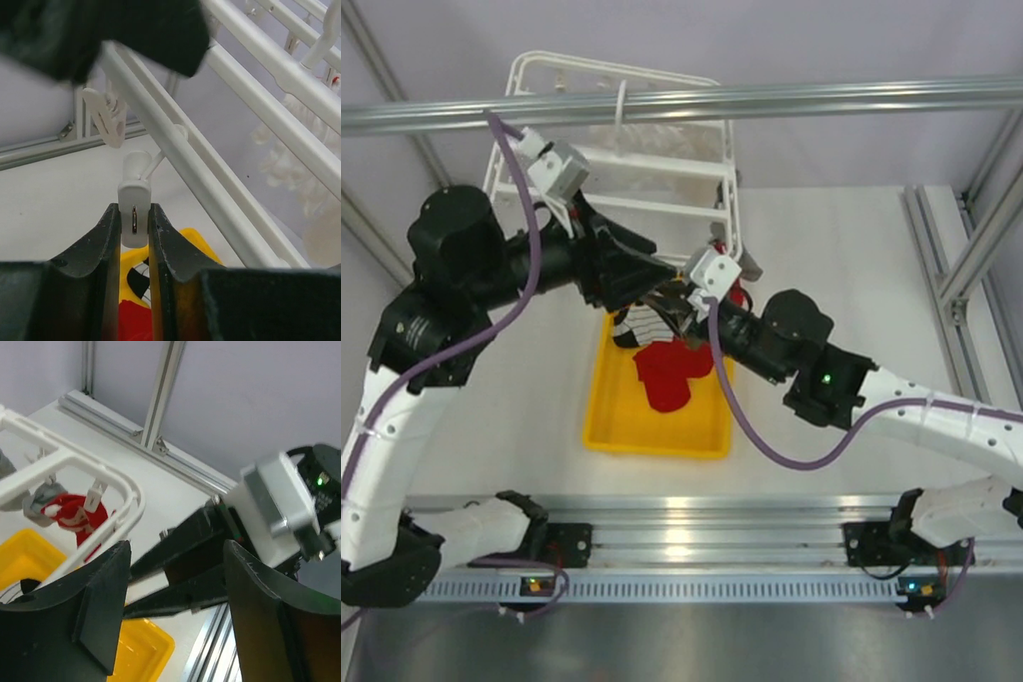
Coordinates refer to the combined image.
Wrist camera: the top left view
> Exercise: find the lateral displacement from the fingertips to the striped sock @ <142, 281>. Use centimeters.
Right by 0.2 cm.
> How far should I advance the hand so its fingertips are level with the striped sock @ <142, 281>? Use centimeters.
8.9 cm.
